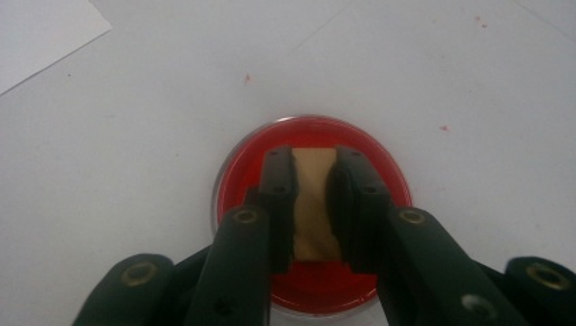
distance camera the spot at pixel (329, 290)
Reply in plain English.
Measured from the camera, the spot at pixel (329, 290) is 4.0 inches away.
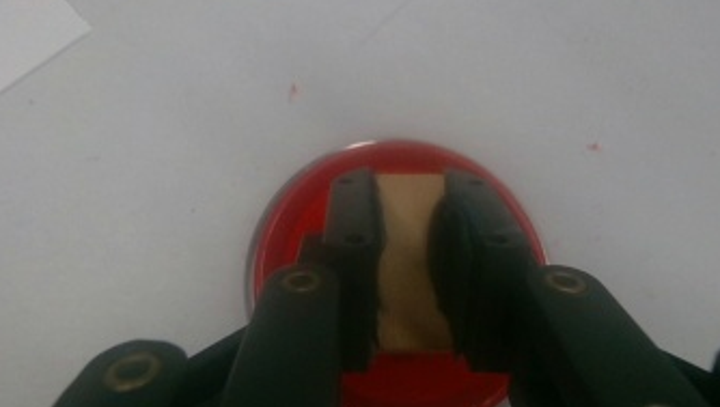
distance camera the spot at pixel (39, 311)
Reply in plain English.
Measured from the camera, the spot at pixel (39, 311) is 5.0 inches away.
